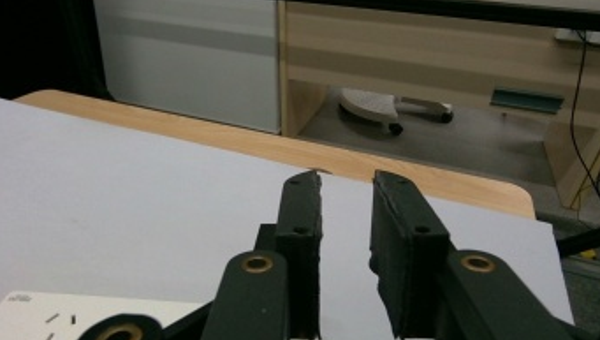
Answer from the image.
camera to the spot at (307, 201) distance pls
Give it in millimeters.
90 mm
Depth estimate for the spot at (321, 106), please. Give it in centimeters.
202.4 cm
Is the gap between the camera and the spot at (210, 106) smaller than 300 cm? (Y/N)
Y
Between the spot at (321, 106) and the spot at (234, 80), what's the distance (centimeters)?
58.2 cm
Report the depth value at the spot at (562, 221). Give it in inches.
51.3 in
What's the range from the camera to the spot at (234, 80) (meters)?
1.583 m
